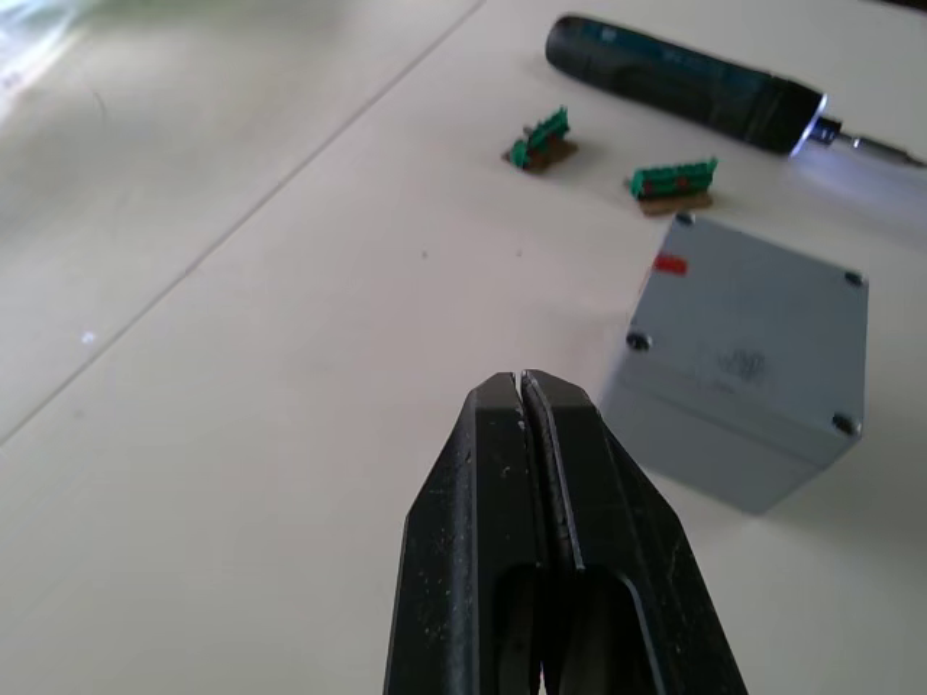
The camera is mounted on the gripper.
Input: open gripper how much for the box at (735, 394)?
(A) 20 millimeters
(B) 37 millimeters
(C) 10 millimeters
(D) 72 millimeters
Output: (D) 72 millimeters
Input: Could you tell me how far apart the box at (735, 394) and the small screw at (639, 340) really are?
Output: 32 millimeters
